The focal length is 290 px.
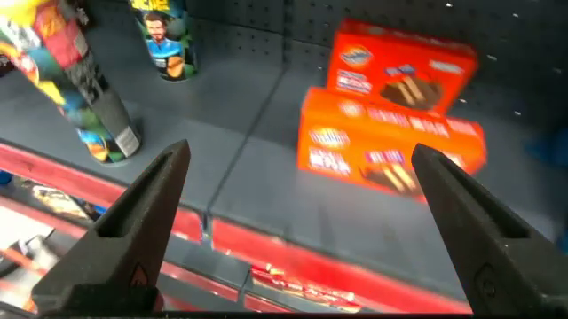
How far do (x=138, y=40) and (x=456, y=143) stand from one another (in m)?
0.507

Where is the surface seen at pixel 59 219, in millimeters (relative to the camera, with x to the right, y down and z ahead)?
(-571, 156, 743)

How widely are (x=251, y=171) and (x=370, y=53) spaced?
8.06 inches

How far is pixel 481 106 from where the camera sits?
1.351 feet

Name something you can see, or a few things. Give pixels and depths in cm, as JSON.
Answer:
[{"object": "orange boxes", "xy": [390, 151], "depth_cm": 28.6}]

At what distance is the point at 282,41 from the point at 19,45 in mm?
297

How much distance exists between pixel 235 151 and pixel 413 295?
25.2cm

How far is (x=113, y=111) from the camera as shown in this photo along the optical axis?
1.067 ft

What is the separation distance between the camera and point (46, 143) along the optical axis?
1.221 feet

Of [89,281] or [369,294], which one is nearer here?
[89,281]

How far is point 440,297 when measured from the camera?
0.283 metres

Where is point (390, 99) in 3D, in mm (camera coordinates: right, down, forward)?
(148, -81, 396)

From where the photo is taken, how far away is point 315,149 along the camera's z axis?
12.62 inches

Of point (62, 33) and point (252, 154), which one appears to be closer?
point (62, 33)

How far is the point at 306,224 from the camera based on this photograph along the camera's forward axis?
321mm

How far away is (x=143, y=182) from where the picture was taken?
0.300ft

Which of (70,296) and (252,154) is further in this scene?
(252,154)

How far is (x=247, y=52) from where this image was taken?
46.3cm
